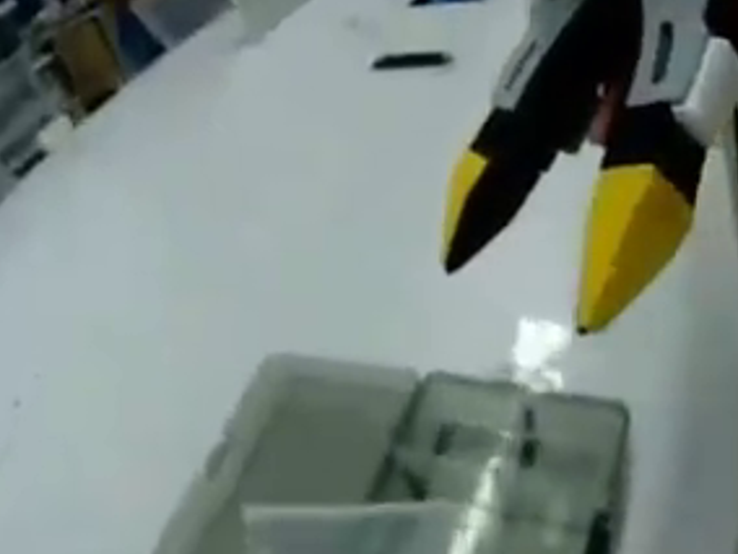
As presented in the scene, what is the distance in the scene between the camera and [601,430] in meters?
0.269

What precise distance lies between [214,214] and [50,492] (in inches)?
13.40

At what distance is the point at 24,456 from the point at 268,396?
0.867ft

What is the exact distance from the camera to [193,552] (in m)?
0.290

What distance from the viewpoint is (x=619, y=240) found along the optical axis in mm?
128

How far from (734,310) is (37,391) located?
61.2 centimetres

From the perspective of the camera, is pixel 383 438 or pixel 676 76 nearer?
pixel 676 76

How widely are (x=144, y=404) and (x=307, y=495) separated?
0.188m

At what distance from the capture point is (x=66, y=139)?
35.41 inches

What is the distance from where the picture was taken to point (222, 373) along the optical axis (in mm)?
417

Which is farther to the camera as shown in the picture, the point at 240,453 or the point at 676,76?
the point at 240,453

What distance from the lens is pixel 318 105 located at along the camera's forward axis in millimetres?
722

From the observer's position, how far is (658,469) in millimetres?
270

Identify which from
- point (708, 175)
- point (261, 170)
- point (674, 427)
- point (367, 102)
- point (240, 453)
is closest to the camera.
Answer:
point (674, 427)

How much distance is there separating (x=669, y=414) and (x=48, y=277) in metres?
0.688

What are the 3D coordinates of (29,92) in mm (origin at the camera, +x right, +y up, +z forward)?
(-1784, 1034, 2433)

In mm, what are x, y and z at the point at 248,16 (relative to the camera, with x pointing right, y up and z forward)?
(-250, 559, 1068)

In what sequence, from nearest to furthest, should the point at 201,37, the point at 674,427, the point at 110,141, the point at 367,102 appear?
the point at 674,427
the point at 367,102
the point at 110,141
the point at 201,37

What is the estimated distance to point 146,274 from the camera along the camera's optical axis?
551 mm

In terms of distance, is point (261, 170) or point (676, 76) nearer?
point (676, 76)

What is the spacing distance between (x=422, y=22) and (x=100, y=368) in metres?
0.741

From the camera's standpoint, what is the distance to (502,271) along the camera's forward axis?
0.413 meters

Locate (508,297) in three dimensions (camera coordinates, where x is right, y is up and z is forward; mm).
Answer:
(101, -14, 393)
